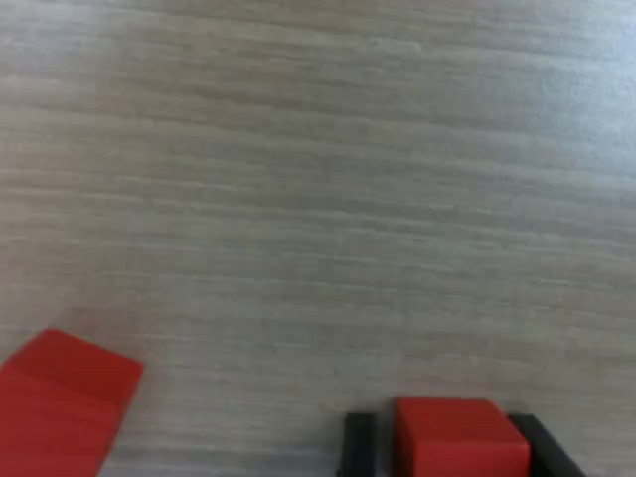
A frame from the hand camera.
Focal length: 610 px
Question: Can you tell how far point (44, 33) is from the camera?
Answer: around 13.9 cm

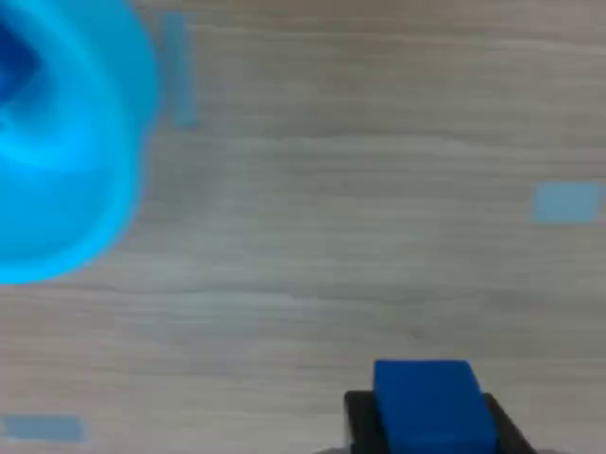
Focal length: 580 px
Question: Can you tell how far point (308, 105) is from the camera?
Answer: around 22.7 cm

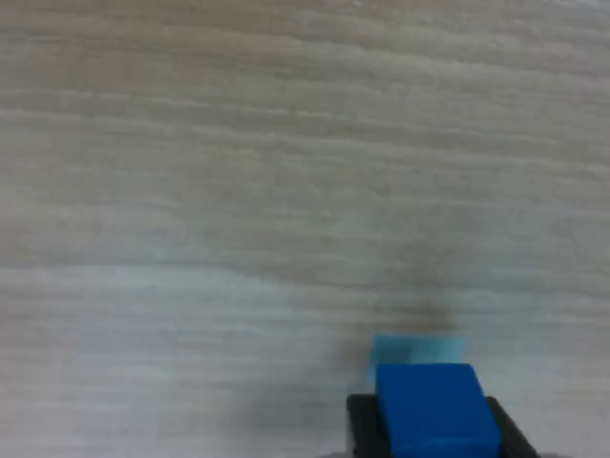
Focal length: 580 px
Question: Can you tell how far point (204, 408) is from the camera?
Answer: around 17.5 cm

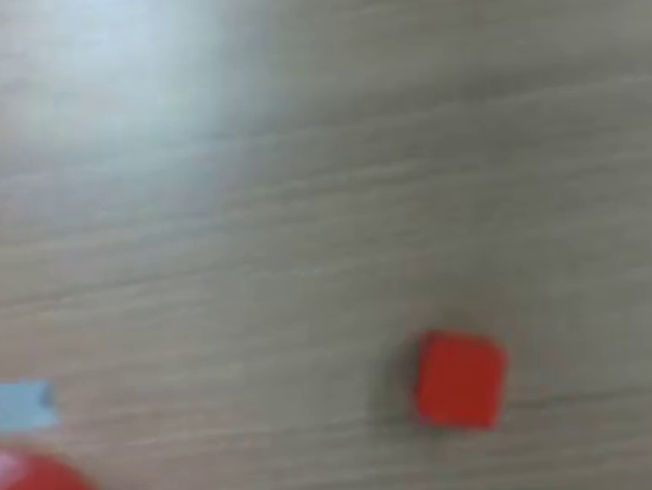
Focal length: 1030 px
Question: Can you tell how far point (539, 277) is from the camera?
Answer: around 35.8 cm

